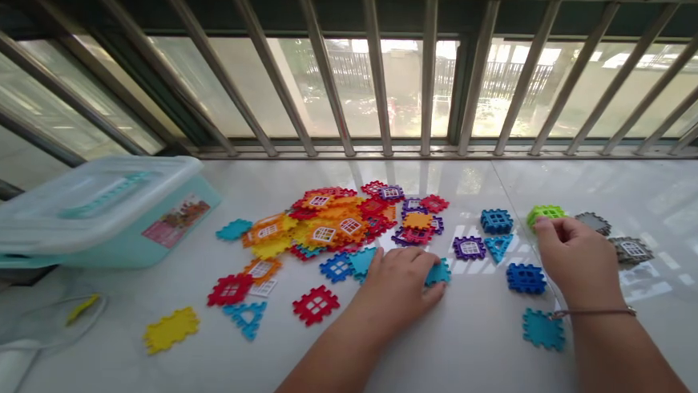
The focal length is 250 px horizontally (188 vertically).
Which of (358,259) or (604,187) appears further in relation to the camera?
(604,187)

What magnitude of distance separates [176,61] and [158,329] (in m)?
1.920

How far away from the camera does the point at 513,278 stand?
0.330 meters

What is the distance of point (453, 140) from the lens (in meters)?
0.621

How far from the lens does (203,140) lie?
852 millimetres

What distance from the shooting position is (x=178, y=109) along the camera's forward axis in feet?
2.523

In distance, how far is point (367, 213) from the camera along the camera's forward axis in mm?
497

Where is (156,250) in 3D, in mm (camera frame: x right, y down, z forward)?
(-295, 114, 524)

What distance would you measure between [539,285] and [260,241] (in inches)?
18.01

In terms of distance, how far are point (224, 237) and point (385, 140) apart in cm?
41.6

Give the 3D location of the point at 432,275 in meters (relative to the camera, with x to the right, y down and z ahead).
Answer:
(0.129, 0.164, 0.374)

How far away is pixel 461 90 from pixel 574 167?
0.437 metres

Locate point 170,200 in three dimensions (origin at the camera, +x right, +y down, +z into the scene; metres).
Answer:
(-0.273, 0.006, 0.511)

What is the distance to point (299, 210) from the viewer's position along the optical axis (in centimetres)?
52.5

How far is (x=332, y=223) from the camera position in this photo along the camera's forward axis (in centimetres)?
46.8

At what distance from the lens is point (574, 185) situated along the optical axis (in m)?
0.626

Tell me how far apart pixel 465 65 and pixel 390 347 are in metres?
0.637

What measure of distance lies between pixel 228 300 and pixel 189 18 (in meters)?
0.579

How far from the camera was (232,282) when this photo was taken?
45.4 centimetres

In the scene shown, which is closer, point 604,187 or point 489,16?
point 489,16
